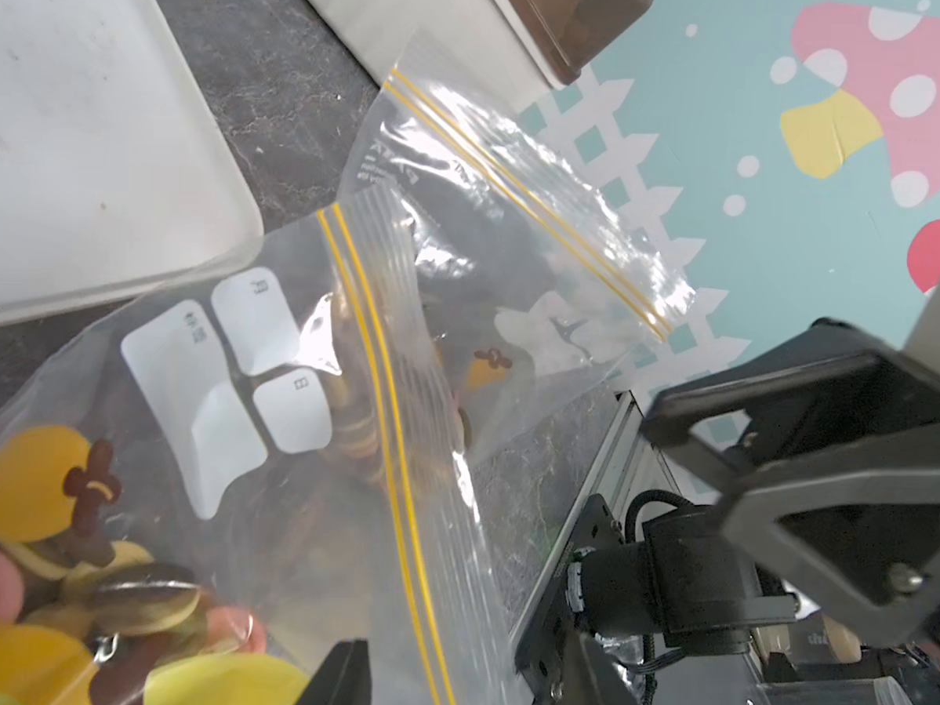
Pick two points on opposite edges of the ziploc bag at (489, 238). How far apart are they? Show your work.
Real span ≈ 17.8 cm
Endpoints: (383, 83), (592, 388)
Apparent span = sqrt((592 - 383)^2 + (388 - 83)^2) = 370 px
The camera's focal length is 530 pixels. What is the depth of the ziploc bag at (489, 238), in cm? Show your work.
Depth = focal length * real span / apparent span = 530 * 17.8 / 370 = 25.5 cm
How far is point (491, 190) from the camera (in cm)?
23.1
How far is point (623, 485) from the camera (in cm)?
57.9
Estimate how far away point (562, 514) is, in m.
0.47
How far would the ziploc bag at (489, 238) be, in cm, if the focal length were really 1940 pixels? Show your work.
Depth = focal length * real span / apparent span = 1940 * 17.8 / 370 = 93.3 cm
